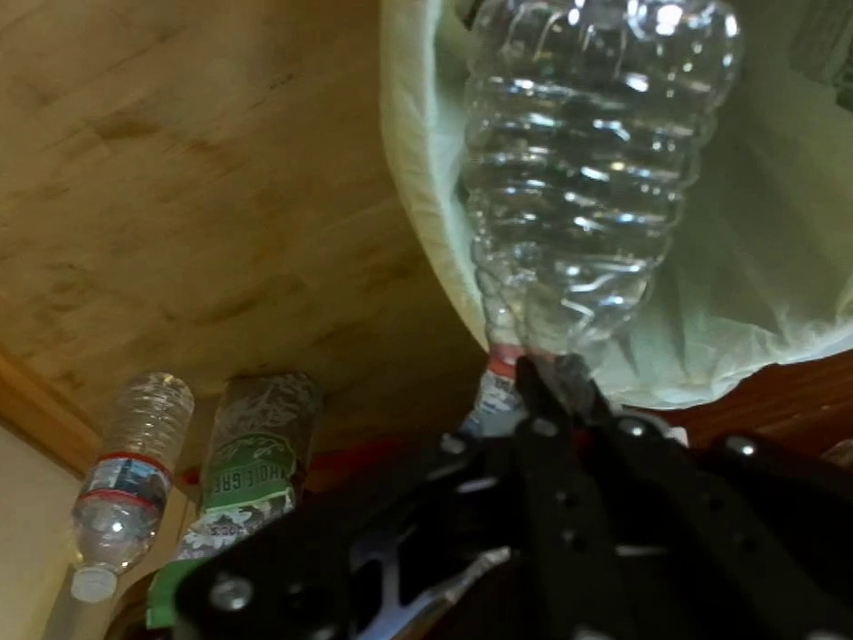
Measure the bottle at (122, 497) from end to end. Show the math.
Physical size: about 19.6 cm
Edge pixels: (84, 601), (169, 374)
Apparent size = sqrt((169 - 84)^2 + (601 - 374)^2) = 242 px
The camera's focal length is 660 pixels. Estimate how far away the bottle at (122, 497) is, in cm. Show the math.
Distance = focal length * physical size / apparent size = 660 * 19.6 / 242 = 53.5 cm
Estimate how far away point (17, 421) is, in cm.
193.9
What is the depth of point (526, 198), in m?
0.20
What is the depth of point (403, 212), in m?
0.51
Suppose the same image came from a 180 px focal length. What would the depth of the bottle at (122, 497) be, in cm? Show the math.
Distance = focal length * physical size / apparent size = 180 * 19.6 / 242 = 14.6 cm
